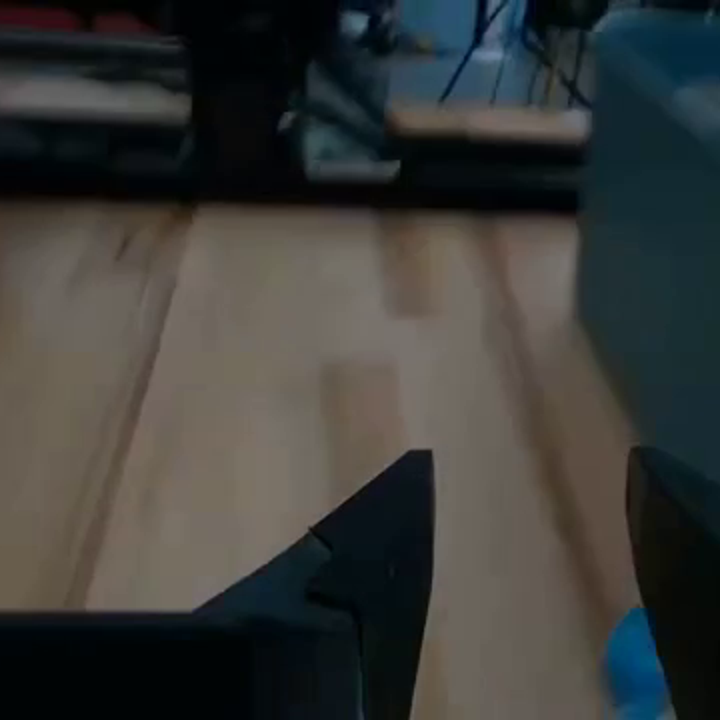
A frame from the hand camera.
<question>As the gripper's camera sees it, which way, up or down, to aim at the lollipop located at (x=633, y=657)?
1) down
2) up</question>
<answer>1) down</answer>
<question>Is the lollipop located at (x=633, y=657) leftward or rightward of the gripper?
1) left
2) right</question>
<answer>2) right</answer>
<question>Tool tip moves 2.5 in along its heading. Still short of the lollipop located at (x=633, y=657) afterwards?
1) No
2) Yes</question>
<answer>1) No</answer>
